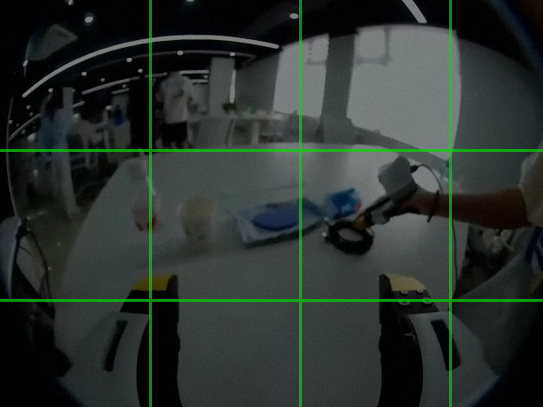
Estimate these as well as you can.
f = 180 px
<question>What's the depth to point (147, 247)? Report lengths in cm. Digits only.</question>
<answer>29.8</answer>
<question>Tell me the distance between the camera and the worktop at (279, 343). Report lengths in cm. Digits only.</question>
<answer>18.3</answer>
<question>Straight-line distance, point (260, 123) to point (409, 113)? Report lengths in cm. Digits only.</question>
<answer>267.8</answer>
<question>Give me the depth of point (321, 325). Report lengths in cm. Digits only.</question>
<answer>20.7</answer>
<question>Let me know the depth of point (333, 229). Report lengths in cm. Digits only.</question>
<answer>38.6</answer>
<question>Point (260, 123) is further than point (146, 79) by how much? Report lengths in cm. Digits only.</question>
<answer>175.9</answer>
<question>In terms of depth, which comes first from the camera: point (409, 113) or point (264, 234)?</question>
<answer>point (264, 234)</answer>
